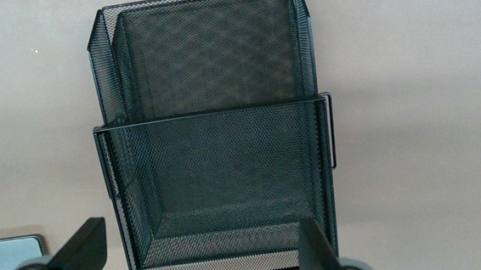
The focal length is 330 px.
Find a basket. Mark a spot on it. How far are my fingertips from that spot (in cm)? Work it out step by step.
Where the fingertips would meet: at (205, 227), depth ≈ 16.4 cm
Basket: at (212, 138), depth ≈ 50.1 cm
Ahead = object depth − fingertip depth = 50.1 − 16.4 = 33.7 cm
Right of the fingertips ≈ -1.1 cm
Down from the fingertips ≈ -1.3 cm
Straight-line distance = √(ahead² + right² + down²) = √(33.7² + (-1.1)² + (-1.3)²) = 33.7 cm
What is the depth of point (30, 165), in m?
0.520
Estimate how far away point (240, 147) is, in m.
0.504
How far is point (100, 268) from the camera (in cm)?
14.4
